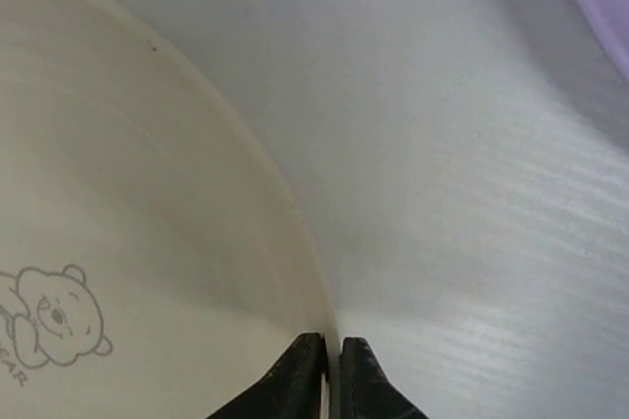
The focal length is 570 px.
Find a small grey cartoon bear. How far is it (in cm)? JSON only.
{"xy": [50, 310], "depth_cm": 16.7}
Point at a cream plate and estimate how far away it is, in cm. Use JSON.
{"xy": [105, 273], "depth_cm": 16.0}
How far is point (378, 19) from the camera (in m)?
0.131
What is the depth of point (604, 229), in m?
0.143
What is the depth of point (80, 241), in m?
0.157
